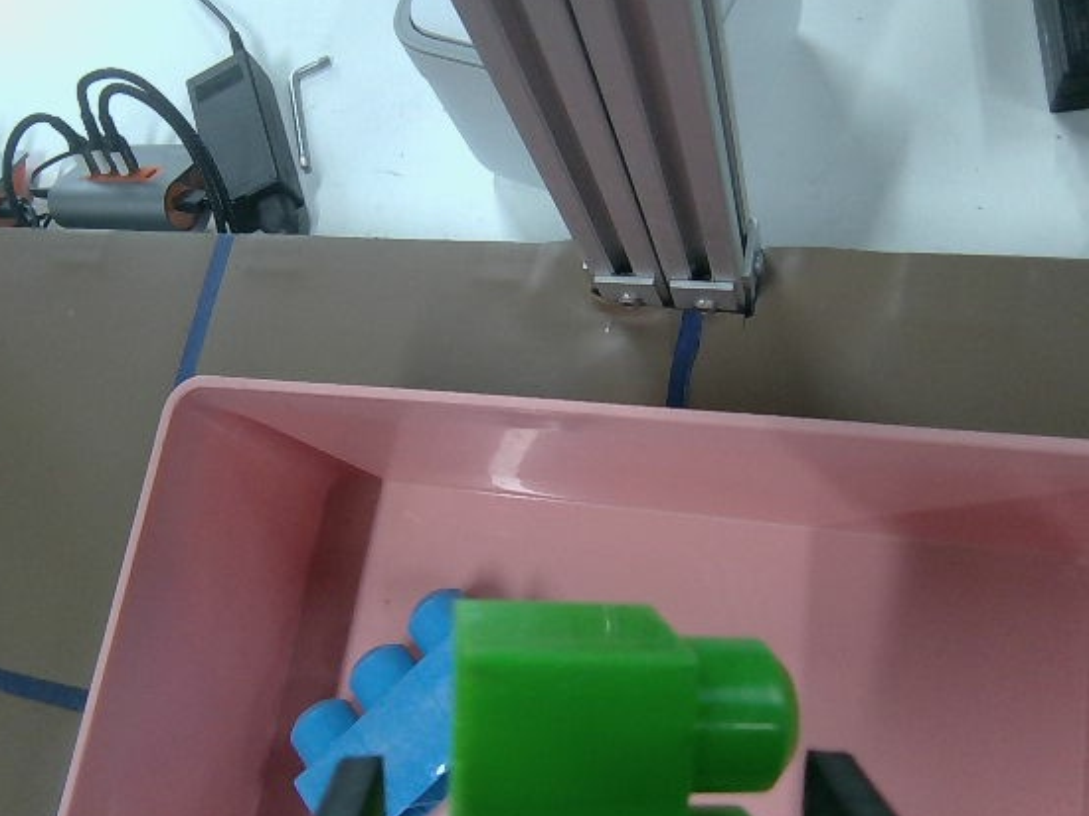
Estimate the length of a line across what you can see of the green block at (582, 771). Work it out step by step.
True size ≈ 5.1 cm
Endpoints: (453, 768), (777, 776)
Size in pixels = √((777 − 453)² + (776 − 768)²) = 324 px
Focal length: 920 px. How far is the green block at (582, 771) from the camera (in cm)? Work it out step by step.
Depth = focal length × true size / size in pixels = 920 × 5.1 / 324 = 14.5 cm
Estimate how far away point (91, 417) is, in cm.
47.3
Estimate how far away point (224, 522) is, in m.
0.35
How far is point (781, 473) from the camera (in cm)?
29.5
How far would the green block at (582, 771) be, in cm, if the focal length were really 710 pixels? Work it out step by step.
Depth = focal length × true size / size in pixels = 710 × 5.1 / 324 = 11.2 cm
